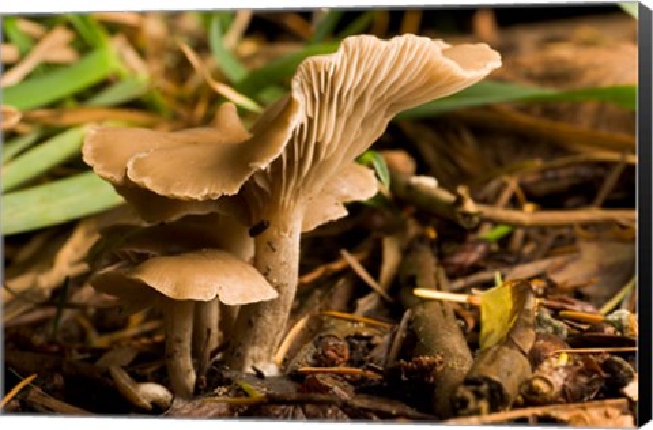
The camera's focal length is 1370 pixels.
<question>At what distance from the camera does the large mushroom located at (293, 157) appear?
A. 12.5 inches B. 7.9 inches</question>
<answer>B</answer>
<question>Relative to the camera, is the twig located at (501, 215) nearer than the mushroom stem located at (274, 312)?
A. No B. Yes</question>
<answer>A</answer>
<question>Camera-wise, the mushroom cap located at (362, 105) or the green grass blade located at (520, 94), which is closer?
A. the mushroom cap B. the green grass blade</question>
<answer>A</answer>
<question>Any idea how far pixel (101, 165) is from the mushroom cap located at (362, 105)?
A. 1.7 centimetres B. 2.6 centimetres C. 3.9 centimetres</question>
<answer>C</answer>
